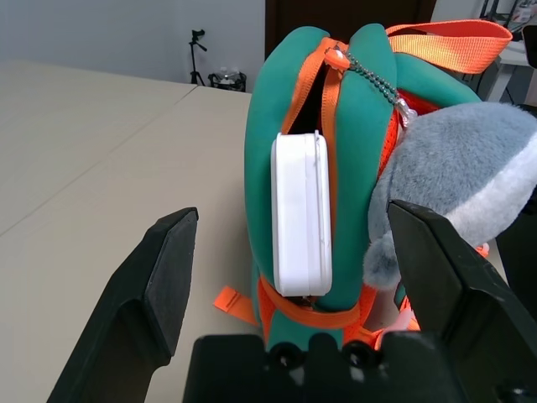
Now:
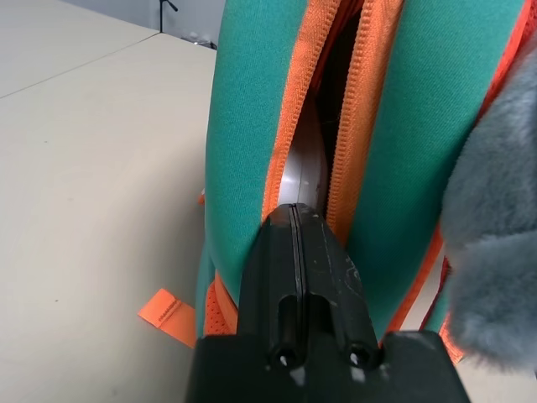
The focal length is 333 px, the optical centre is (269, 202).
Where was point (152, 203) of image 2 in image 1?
[211, 227]
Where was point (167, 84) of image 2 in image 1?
[209, 131]
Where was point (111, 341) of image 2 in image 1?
[198, 321]
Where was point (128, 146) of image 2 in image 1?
[188, 187]
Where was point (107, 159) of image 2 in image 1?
[175, 199]
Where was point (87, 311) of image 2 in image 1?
hidden
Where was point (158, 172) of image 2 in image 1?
[212, 204]
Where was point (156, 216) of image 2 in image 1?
[215, 236]
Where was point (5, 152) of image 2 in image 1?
[108, 204]
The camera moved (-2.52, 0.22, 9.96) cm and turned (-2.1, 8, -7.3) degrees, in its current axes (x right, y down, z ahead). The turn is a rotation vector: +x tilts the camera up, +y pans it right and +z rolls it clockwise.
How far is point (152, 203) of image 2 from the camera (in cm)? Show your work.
Match in image 1: (211, 227)
Lens distortion: small
Corrected for the turn = (211, 227) rotated by (2.1, -8, 7.3) degrees = (160, 205)
Parallax in x = 160 - 152 = 8 px, too small to triangulate
Depth ≈ 30.8 cm
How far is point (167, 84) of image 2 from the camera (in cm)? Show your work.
Match in image 1: (209, 131)
Lens distortion: small
Corrected for the turn = (209, 131) rotated by (2.1, -8, 7.3) degrees = (170, 105)
Parallax in y = 105 - 84 = 21 px
Pixels from centre = 105 - 202 = -97 px
Depth = (focal length · move down - pixels from centre · move ahead) / parallax = (333 · 0.22 - (-97) · 9.96) / 21 = (73.26 - (-966.12)) / 21 = 1039.38 / 21 = 49.5 cm
